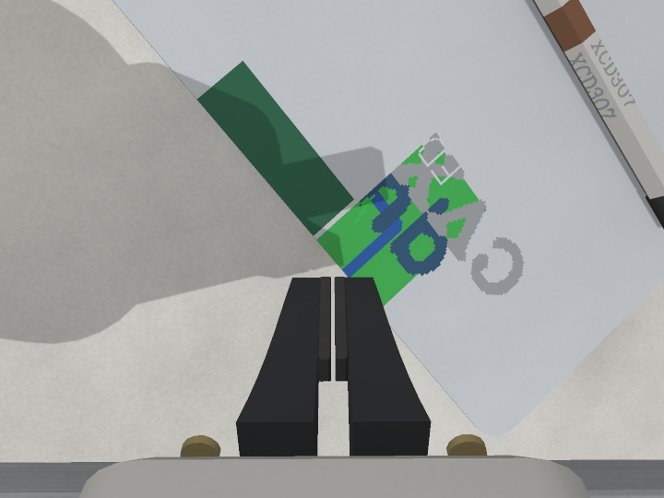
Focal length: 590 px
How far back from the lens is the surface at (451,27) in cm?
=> about 13.9 cm
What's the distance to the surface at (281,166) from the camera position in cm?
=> about 13.3 cm
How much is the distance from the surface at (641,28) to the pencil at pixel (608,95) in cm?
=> about 2.5 cm
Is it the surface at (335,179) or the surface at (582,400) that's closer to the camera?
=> the surface at (335,179)
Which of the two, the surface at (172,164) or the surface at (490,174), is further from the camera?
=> the surface at (490,174)
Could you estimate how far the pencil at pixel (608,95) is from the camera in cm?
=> about 14.5 cm
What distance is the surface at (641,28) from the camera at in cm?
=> about 15.4 cm
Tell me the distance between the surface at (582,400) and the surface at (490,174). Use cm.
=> about 7.2 cm
